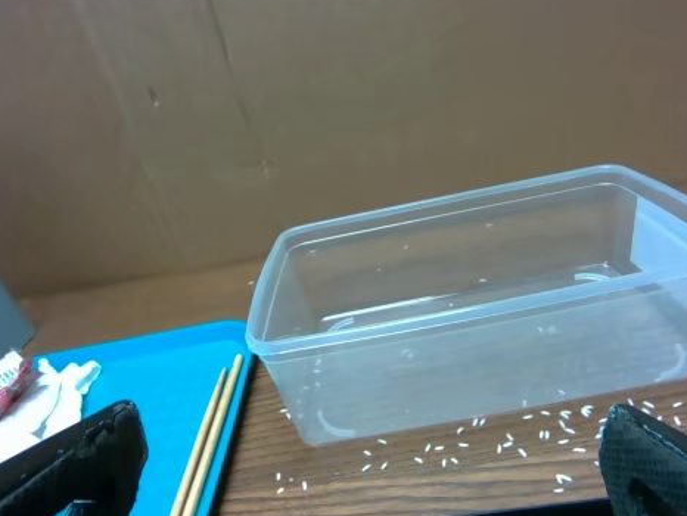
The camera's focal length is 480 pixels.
Work out how far the gripper fingertips are from the teal tray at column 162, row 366. Answer: 16.7 inches
